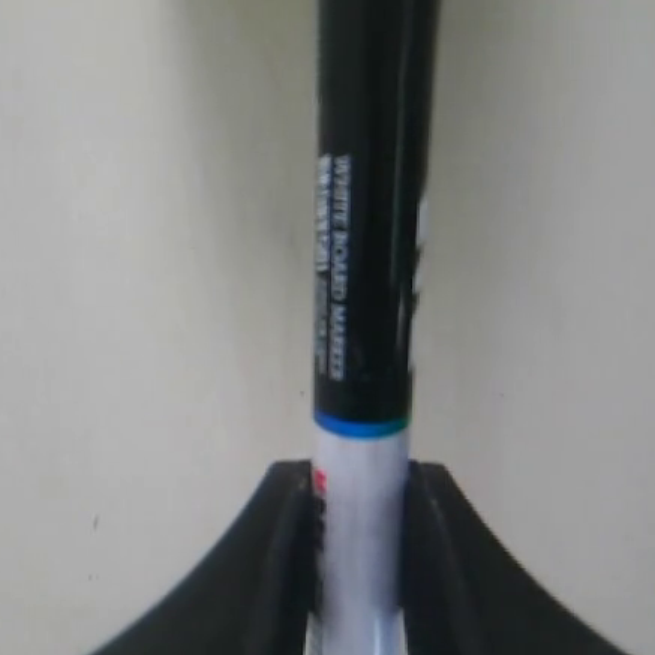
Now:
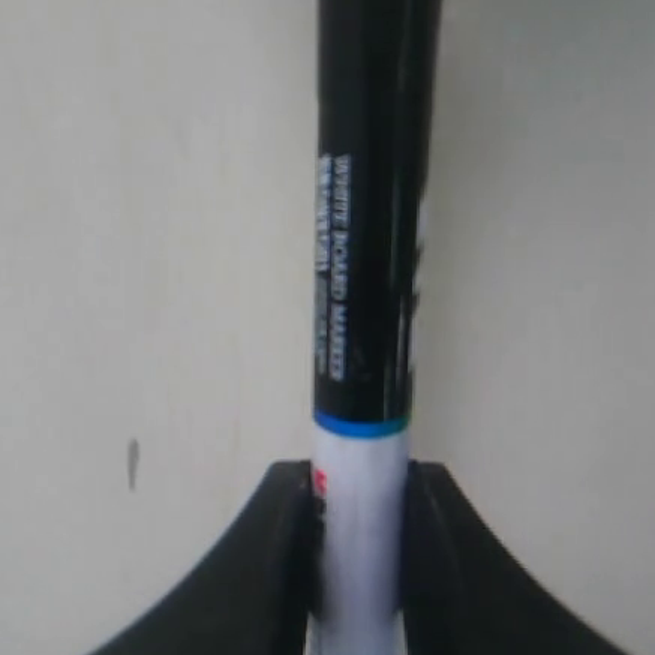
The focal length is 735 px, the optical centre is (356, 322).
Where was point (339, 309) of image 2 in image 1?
moved
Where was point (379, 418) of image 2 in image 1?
moved
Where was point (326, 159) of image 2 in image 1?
moved
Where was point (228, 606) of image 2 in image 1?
on the gripper
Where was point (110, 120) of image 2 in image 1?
out of view
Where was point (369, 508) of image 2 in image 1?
moved
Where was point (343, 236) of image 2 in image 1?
moved
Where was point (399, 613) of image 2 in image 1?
moved
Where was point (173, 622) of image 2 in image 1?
on the gripper
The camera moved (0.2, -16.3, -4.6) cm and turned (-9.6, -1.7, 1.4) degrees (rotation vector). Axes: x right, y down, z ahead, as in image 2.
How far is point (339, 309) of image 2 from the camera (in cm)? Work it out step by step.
Same point in image 1: it moved, so can't triangulate
Depth ≈ 9.0 cm
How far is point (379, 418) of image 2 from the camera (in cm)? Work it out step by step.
Same point in image 1: it moved, so can't triangulate
Depth ≈ 9.4 cm
